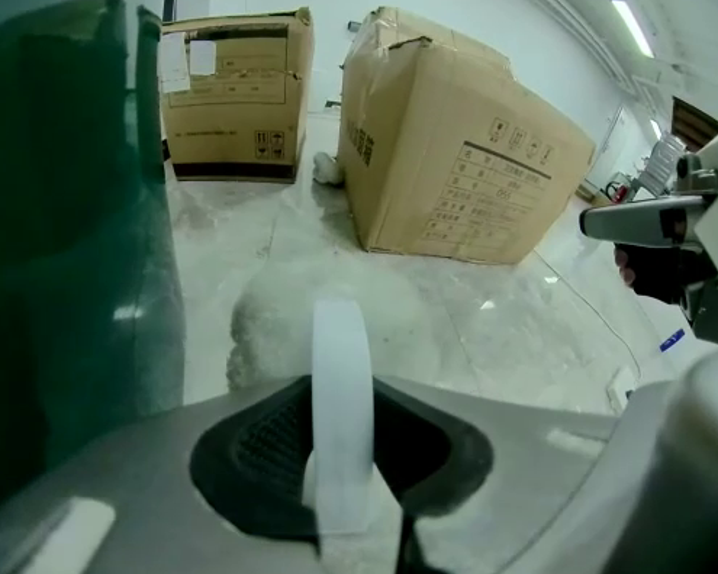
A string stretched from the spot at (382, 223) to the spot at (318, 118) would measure 177.6 cm.
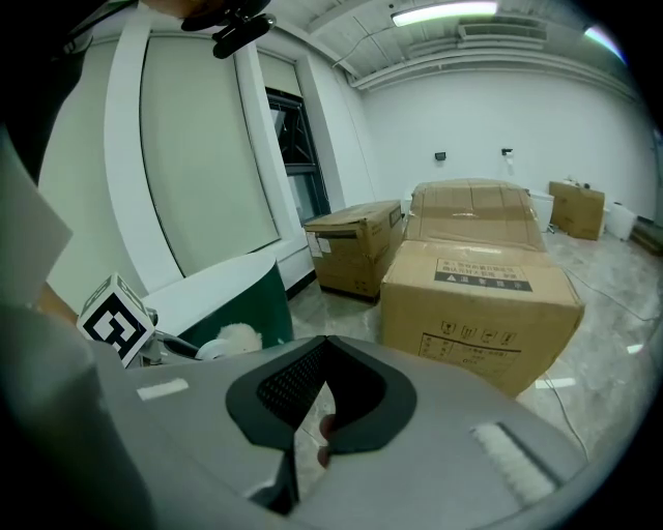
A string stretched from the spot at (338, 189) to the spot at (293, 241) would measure 84.3 cm.
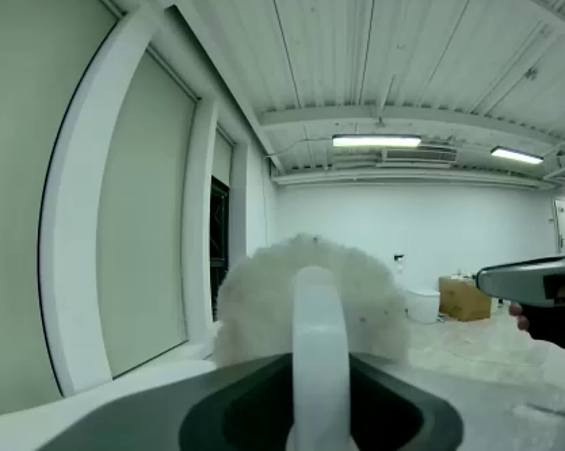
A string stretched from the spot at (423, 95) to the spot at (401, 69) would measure 46.4 cm.
